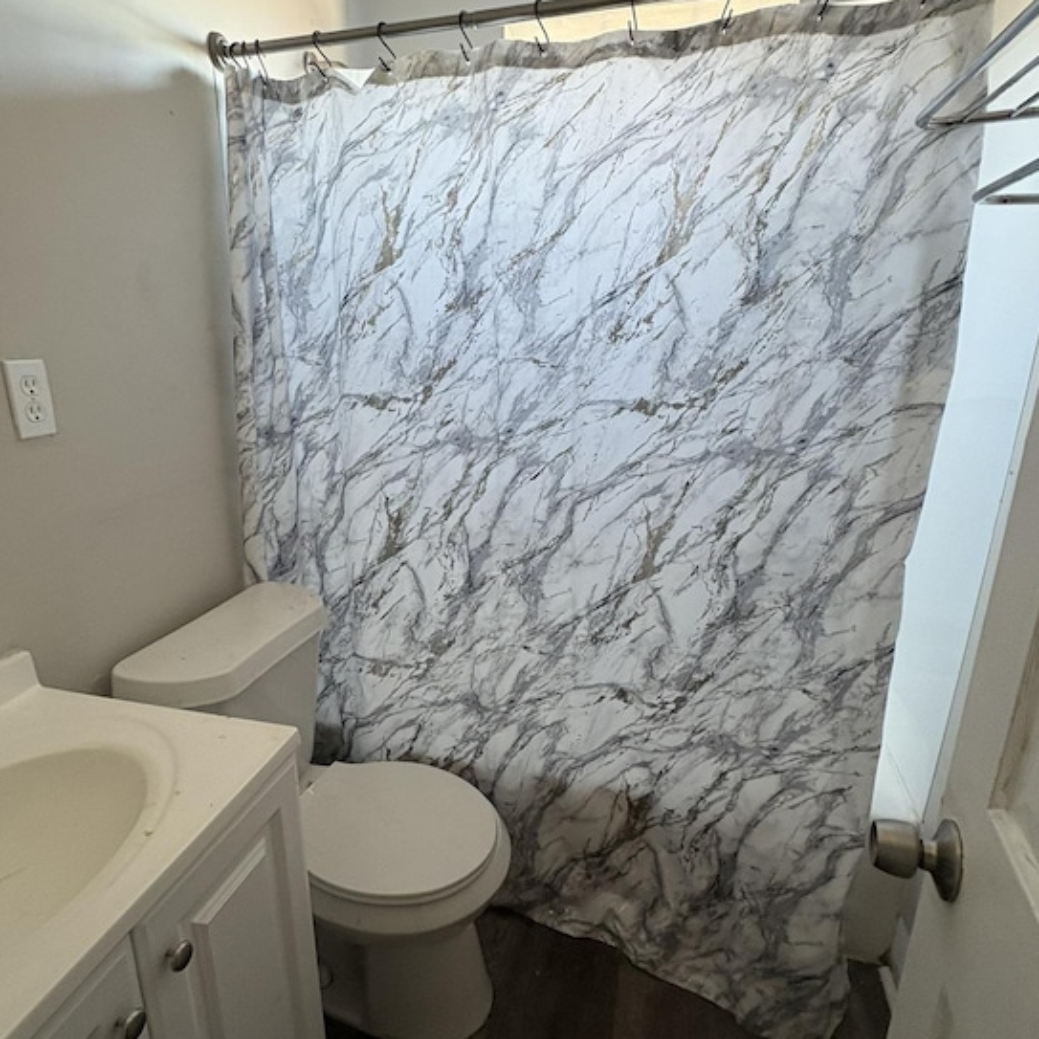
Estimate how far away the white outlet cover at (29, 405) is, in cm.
108.8
